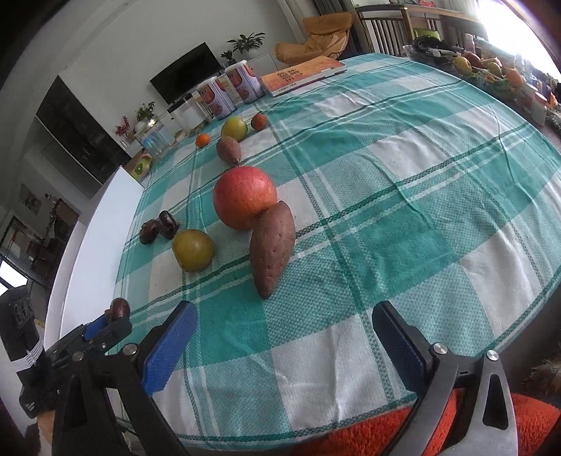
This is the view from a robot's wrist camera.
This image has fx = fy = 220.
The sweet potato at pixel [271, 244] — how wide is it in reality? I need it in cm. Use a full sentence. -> A gripper closing on the sweet potato at pixel [271, 244] needs an opening of about 3.8 cm.
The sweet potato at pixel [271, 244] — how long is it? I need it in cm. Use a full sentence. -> The overall length of the sweet potato at pixel [271, 244] works out to 8.5 cm.
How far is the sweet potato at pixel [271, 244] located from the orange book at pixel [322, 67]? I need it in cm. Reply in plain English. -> Straight-line distance, the sweet potato at pixel [271, 244] to the orange book at pixel [322, 67]: 51.6 cm.
